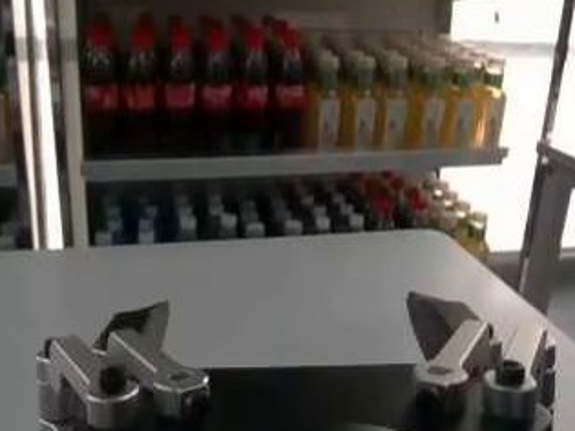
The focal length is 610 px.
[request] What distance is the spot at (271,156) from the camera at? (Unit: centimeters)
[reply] The spot at (271,156) sits about 116.5 cm away.
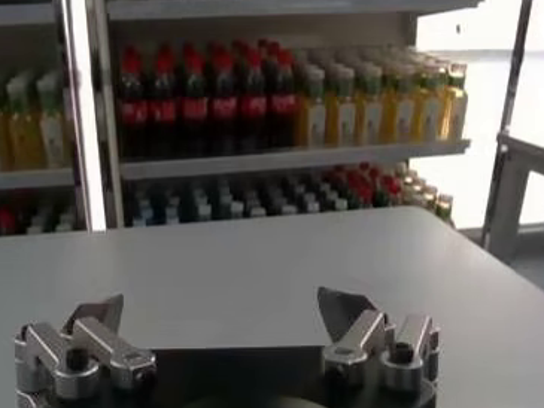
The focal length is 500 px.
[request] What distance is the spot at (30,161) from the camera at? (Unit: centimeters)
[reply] The spot at (30,161) sits about 107.9 cm away.
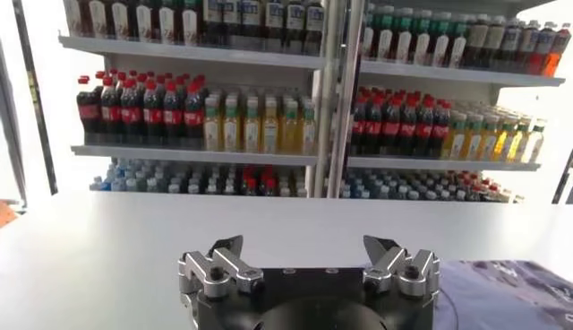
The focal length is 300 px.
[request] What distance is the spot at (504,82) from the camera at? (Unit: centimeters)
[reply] The spot at (504,82) sits about 114.1 cm away.
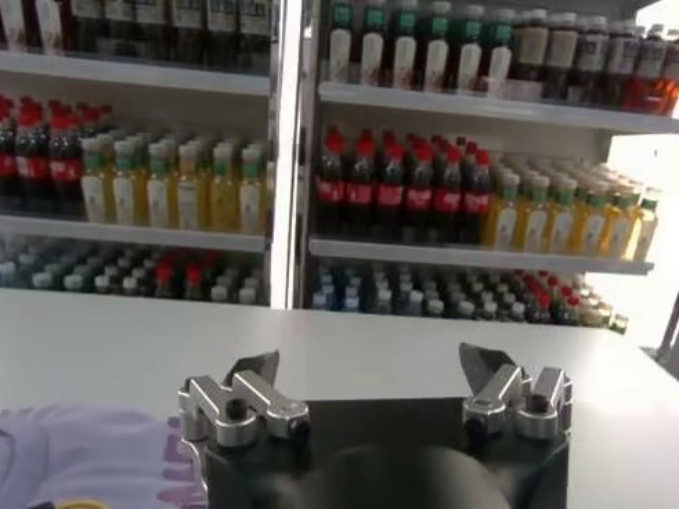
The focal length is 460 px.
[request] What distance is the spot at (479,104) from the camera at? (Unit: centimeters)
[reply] The spot at (479,104) sits about 102.2 cm away.
